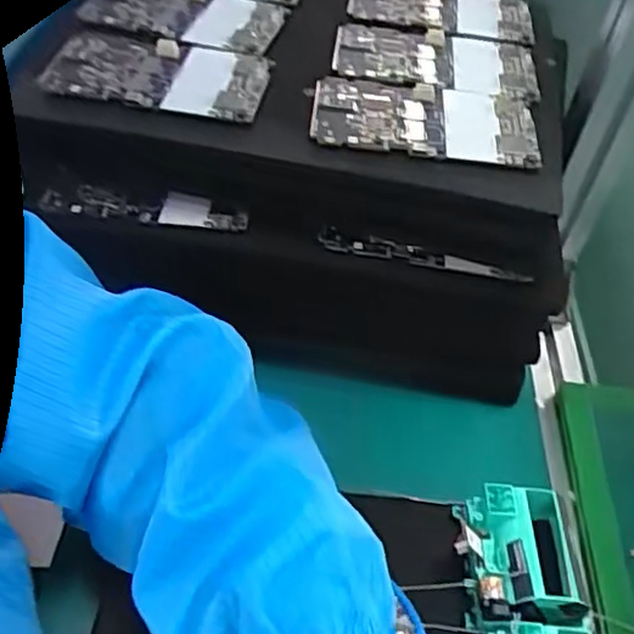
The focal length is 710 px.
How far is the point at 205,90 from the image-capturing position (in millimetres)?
408

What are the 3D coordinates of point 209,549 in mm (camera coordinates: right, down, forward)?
(-42, 92, 284)

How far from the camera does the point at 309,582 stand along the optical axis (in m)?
0.281

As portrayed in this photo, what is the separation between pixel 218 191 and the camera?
418mm

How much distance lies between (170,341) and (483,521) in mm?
195

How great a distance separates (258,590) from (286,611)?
0.013 m

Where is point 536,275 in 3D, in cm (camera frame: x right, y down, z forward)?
(13.2, -2.5, 42.8)

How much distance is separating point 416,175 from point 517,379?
17.3 cm

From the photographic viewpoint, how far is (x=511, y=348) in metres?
0.457

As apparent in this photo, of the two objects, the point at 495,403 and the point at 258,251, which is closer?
the point at 258,251

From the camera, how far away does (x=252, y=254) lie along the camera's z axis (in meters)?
0.432

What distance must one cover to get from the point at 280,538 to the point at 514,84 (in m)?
0.312

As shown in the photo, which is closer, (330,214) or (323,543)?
(323,543)

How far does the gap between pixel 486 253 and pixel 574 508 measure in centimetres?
17.9

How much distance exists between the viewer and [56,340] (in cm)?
31.1

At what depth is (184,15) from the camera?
45.8 cm

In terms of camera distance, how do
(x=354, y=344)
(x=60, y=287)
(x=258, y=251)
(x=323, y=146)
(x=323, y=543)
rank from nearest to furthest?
(x=323, y=543), (x=60, y=287), (x=323, y=146), (x=258, y=251), (x=354, y=344)

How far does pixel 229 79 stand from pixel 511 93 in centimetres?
17.2

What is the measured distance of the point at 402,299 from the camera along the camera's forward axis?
16.87 inches

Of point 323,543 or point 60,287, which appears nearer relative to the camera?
point 323,543

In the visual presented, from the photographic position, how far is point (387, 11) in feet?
1.553

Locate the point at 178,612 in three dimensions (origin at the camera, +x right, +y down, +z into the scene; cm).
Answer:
(-5.6, 11.9, 28.9)

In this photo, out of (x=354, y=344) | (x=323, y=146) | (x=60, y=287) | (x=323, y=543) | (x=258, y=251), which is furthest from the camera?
(x=354, y=344)
